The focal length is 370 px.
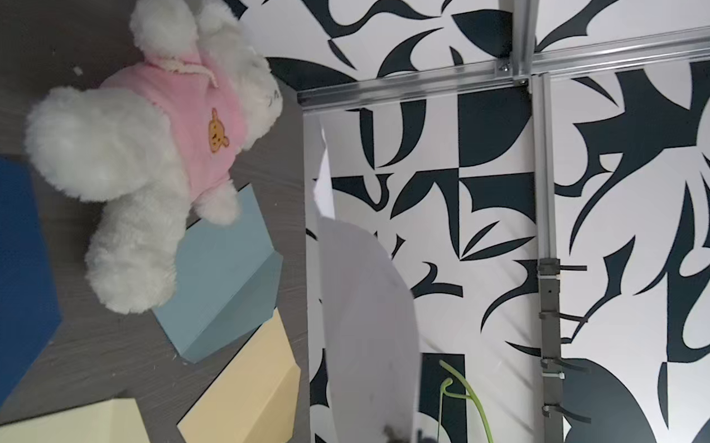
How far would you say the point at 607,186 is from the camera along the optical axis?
589 mm

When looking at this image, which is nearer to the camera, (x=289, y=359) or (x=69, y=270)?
(x=69, y=270)

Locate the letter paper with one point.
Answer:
(362, 322)

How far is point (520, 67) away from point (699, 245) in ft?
1.300

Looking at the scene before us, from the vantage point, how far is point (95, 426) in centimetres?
36.5

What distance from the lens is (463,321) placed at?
66.5 centimetres

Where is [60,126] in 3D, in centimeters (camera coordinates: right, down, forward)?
(-17.1, -5.1, 25.2)

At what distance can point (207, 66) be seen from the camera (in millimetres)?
406

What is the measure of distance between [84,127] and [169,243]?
12.9 cm

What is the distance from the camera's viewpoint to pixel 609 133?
595mm

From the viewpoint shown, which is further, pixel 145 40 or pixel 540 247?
pixel 540 247

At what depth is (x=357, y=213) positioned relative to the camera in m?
0.762

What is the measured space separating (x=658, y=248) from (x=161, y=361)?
0.727 meters

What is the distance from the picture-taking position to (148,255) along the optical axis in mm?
340

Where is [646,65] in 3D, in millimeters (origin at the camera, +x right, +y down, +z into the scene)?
(489, -244, 582)

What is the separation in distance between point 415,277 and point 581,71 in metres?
0.443

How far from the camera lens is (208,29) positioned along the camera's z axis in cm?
43.4
